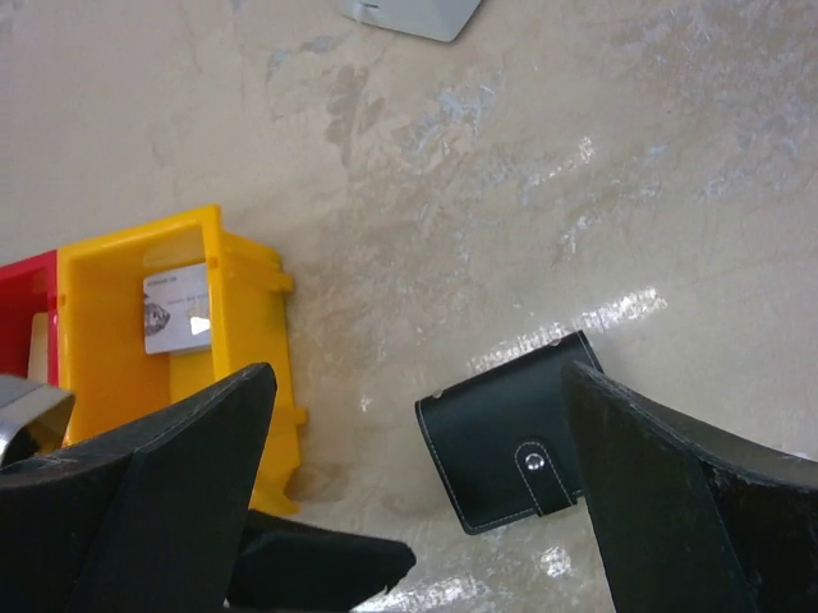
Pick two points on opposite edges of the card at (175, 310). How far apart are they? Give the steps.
Actual size ≈ 5.6 cm
Opposite edges: (173, 270), (178, 351)
Apparent size = √((178 - 173)² + (351 - 270)²) = 81 px
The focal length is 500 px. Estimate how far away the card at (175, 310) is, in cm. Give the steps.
Distance from the camera = focal length × actual size / apparent size = 500 × 5.6 / 81 = 34.6 cm
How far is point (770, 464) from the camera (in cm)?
7.3
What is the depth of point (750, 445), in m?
0.086
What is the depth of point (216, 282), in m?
0.269
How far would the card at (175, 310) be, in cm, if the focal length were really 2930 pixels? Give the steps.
Distance from the camera = focal length × actual size / apparent size = 2930 × 5.6 / 81 = 202.6 cm
